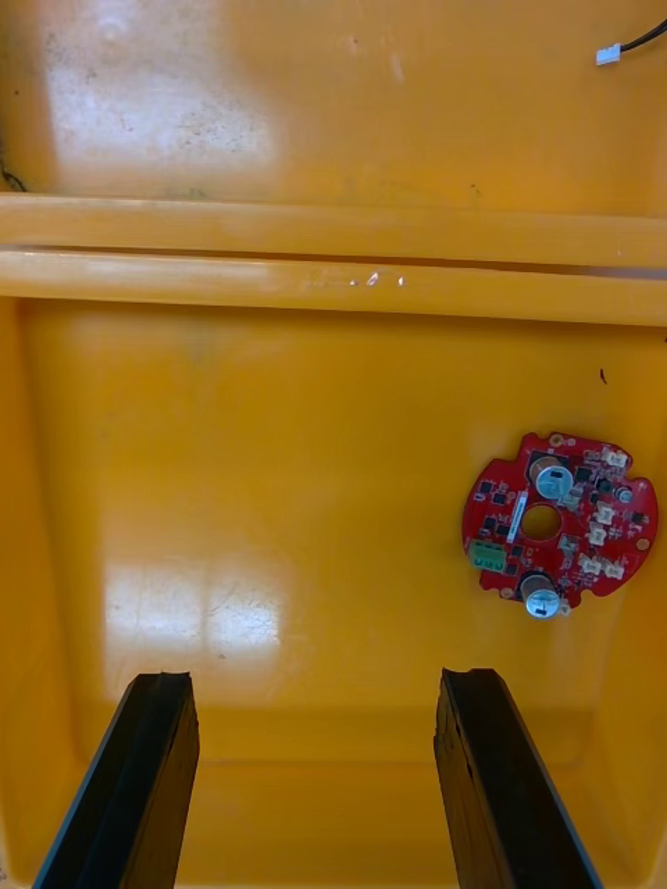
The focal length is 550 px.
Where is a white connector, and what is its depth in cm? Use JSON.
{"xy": [610, 53], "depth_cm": 20.9}
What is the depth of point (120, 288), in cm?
17.6
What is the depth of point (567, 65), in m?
0.21
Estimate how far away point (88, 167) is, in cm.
22.2
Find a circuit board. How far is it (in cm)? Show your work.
Pixel: (603, 525)
Endpoints: (551, 587), (572, 437)
Span in the image = √((572 − 551)² + (587 − 437)²) = 151 px
Real span ≈ 7.7 cm
Distance = focal length × real span / span in the image = 550 × 7.7 / 151 = 28.0 cm
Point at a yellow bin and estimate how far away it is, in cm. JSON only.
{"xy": [257, 343], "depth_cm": 24.6}
